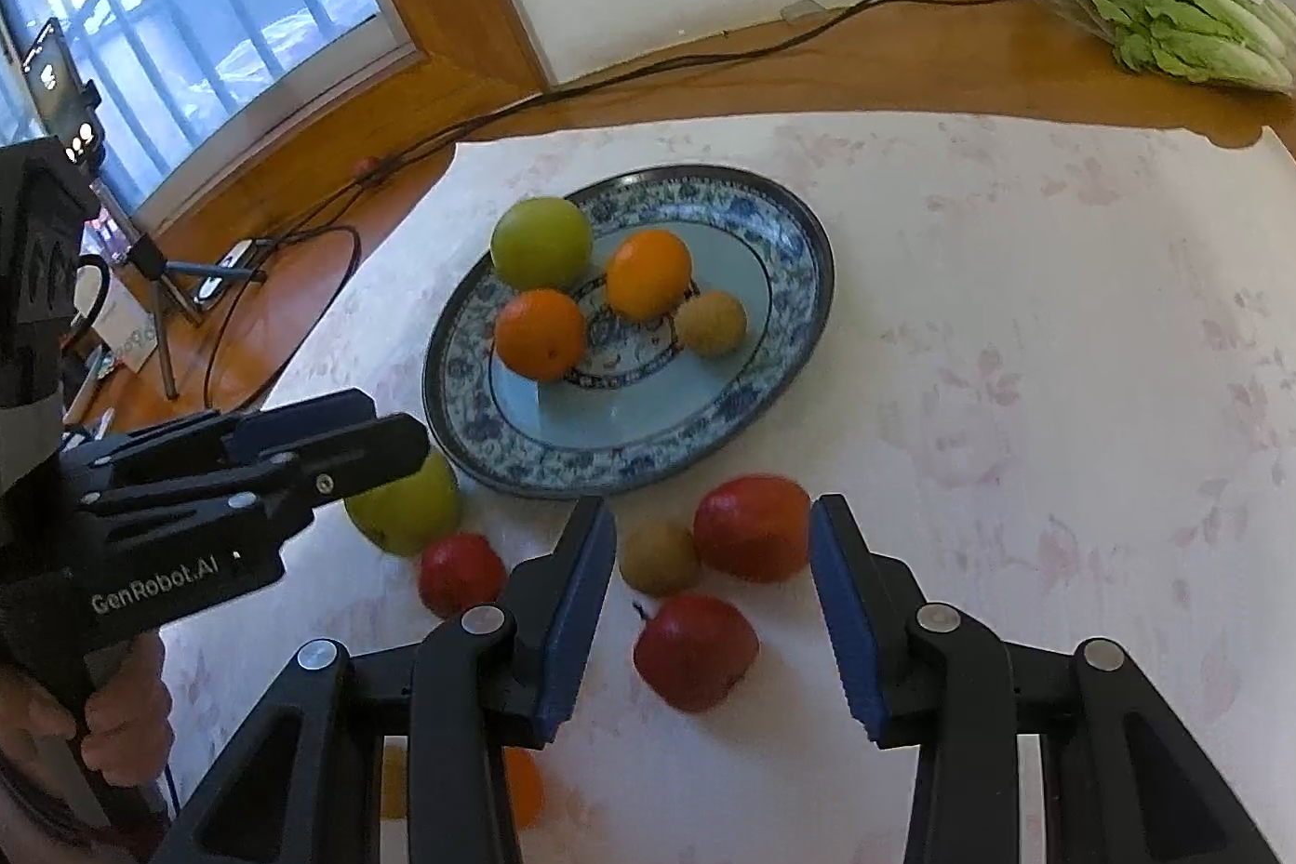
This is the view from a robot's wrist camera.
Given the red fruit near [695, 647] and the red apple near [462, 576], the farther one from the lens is the red apple.
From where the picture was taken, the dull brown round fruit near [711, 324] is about 20 cm away.
